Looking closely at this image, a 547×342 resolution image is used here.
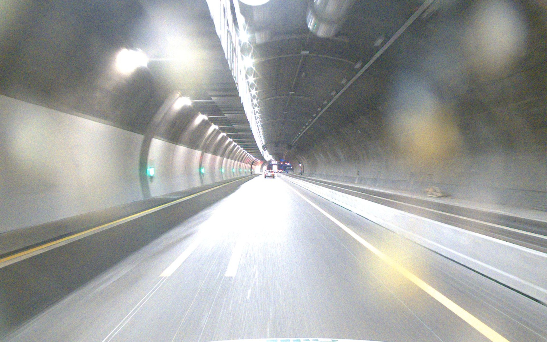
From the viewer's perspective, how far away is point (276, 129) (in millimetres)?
79600

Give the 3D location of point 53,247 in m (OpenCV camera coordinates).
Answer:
(-4.31, 1.45, 8.82)

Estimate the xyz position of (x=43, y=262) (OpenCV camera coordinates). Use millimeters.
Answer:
(-3811, 1460, 7487)

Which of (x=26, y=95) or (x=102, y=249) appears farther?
(x=26, y=95)

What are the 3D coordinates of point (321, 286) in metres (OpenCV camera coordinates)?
(0.57, 1.49, 6.09)

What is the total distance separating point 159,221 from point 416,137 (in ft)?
73.8

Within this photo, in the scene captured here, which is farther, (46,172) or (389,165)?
(389,165)

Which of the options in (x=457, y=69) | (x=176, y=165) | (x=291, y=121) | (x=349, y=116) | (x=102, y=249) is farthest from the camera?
(x=291, y=121)

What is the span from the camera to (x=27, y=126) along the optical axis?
1161 cm

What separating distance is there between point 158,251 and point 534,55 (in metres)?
14.1

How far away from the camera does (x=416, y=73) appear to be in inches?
946

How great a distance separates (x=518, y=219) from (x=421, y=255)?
8.10 meters

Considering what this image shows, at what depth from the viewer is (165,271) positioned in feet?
22.3

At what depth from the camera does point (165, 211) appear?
1641cm

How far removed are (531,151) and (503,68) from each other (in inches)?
137

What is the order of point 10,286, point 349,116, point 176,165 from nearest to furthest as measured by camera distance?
point 10,286 → point 176,165 → point 349,116

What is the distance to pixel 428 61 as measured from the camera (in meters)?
22.0

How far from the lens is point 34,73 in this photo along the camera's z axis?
11.1m

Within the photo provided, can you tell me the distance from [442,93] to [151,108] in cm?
1461

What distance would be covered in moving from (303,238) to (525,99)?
485 inches

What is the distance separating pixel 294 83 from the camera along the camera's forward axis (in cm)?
3621

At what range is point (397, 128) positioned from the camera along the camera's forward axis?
34171 mm

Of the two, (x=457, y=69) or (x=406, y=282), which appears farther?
(x=457, y=69)
